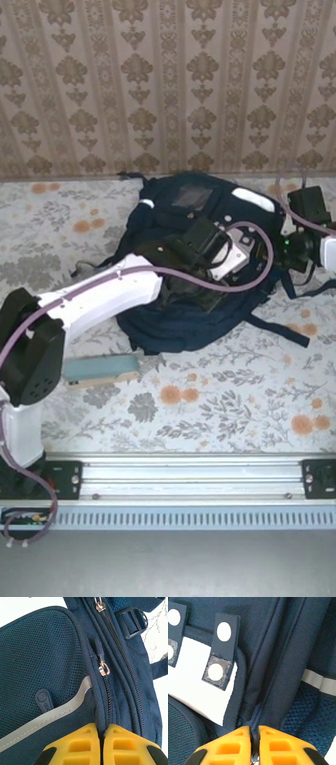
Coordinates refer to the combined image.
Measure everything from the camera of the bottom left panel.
Operator: Operator question: is the black buckle located at 134,621 on the right of the gripper?
Robot: yes
Operator: Find the depth of the black buckle located at 134,621. (Unit: centimeters)
Robot: 16.1 centimeters
